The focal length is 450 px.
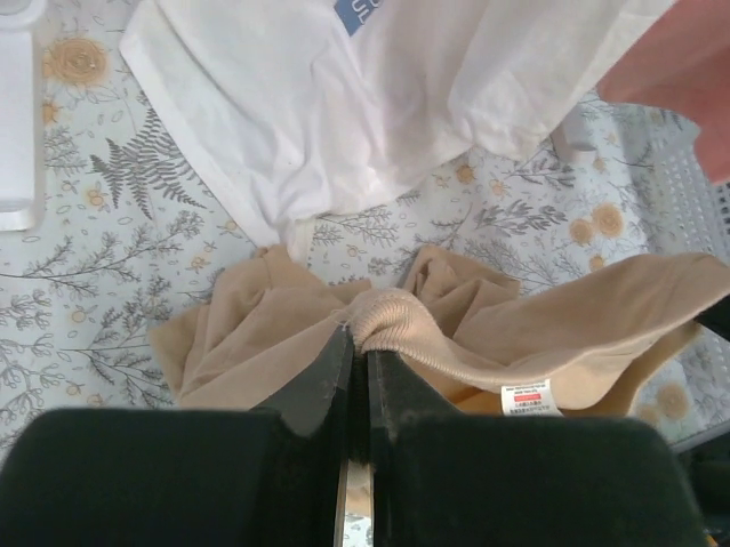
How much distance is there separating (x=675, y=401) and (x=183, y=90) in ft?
1.892

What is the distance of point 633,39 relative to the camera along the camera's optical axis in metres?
0.218

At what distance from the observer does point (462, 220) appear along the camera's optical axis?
17.27 inches

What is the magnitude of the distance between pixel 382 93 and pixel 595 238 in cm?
27.6

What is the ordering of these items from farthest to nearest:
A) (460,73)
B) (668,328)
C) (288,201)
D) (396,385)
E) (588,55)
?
(288,201), (460,73), (588,55), (668,328), (396,385)

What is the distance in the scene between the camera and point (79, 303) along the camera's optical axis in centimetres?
33.9

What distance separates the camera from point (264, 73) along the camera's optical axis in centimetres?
39.6

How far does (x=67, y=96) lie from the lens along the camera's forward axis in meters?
0.367

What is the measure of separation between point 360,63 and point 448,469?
424 mm

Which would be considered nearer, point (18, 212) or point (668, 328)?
point (668, 328)

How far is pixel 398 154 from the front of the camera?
0.411 m

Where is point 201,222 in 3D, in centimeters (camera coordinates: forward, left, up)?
(37.4, 13.7, 4.3)

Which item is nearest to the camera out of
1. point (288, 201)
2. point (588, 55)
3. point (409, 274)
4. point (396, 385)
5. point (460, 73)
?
point (396, 385)

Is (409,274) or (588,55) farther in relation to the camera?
(409,274)

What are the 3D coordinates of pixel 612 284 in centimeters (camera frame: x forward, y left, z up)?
(21.9, -12.4, -0.6)

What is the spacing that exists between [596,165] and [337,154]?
305 millimetres

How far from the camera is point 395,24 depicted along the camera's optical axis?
1.252 ft

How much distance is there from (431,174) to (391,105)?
0.078 m

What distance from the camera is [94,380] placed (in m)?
0.331

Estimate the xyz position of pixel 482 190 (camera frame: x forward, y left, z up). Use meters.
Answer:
(0.452, -0.120, 0.085)

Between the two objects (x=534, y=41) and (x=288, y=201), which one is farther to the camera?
(x=288, y=201)

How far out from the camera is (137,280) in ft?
1.158
